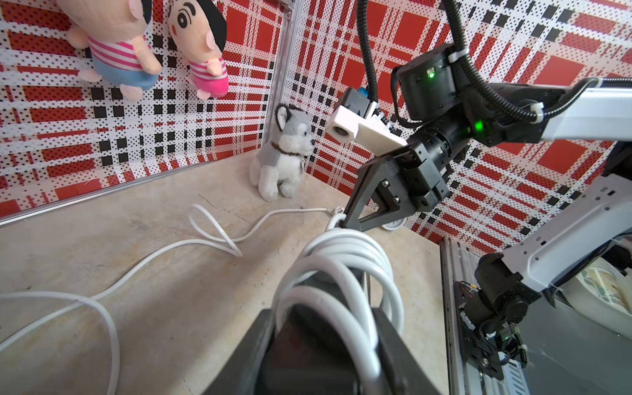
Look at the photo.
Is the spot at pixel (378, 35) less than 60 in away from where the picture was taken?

Yes

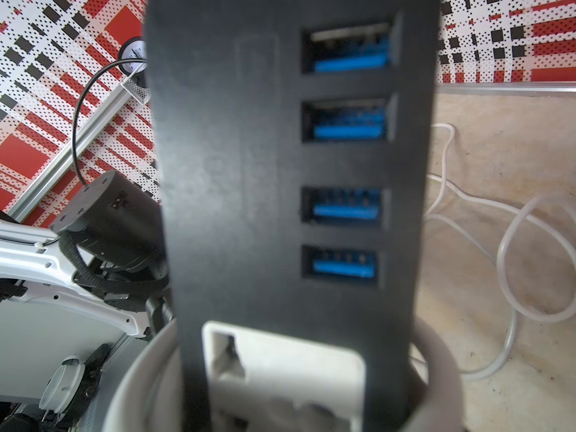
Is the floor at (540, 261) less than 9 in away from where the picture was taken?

No

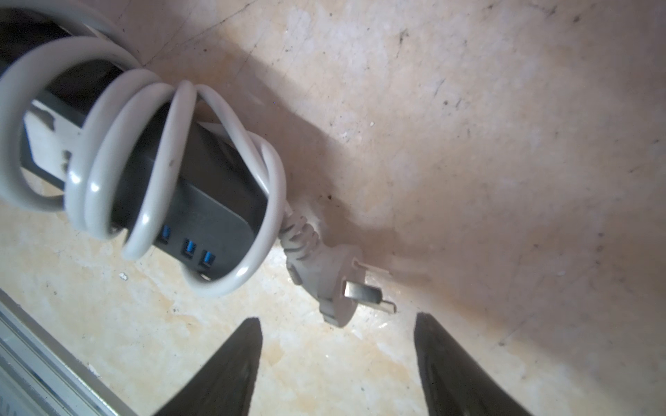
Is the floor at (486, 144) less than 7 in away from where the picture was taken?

Yes

